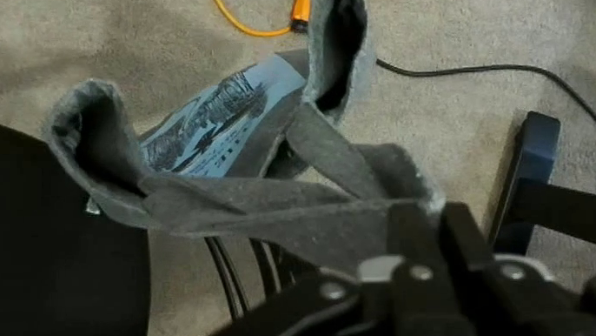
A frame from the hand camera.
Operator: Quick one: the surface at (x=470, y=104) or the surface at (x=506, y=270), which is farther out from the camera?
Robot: surface at (x=470, y=104)
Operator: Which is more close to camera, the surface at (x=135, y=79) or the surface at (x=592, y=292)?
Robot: surface at (x=592, y=292)
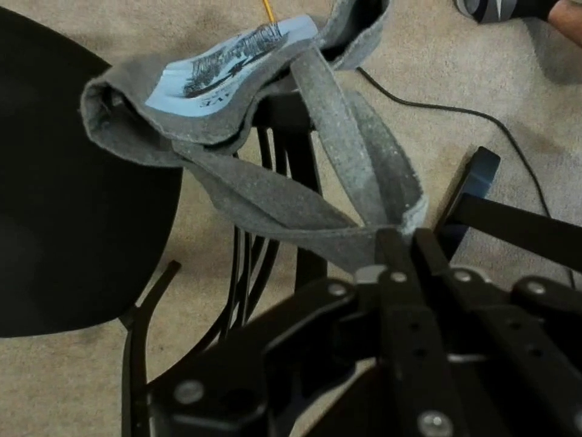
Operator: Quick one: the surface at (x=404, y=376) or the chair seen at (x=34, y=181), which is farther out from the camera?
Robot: chair seen at (x=34, y=181)
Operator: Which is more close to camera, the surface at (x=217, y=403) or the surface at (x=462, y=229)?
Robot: surface at (x=217, y=403)
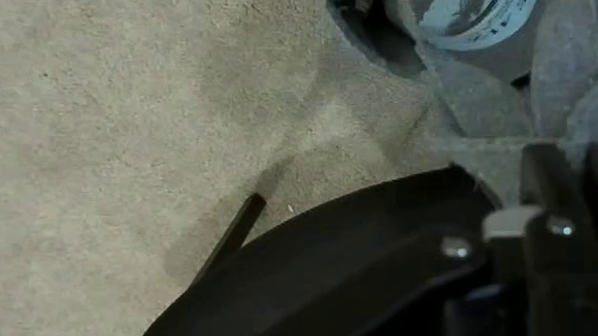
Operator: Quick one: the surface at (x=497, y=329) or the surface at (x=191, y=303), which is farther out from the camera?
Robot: surface at (x=191, y=303)
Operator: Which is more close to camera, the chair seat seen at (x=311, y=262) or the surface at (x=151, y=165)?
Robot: chair seat seen at (x=311, y=262)
